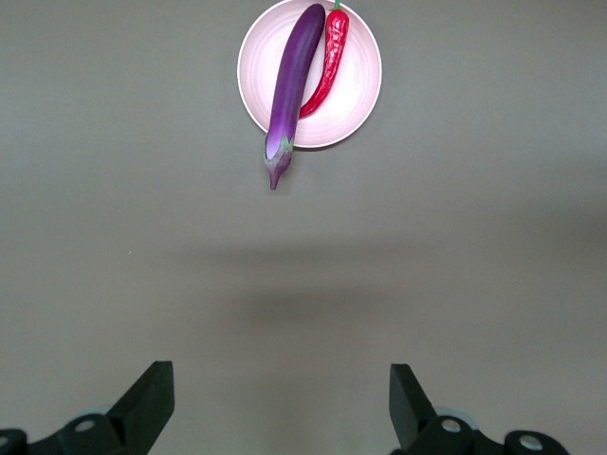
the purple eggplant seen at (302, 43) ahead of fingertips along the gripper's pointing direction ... 334 millimetres.
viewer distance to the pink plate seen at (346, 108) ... 525 millimetres.
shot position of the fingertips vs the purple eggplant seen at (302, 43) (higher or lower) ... Lower.
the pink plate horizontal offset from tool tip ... 67 millimetres right.
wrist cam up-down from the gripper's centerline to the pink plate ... 206 millimetres up.
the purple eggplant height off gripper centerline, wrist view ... 278 millimetres up.
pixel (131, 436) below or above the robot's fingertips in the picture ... Below.
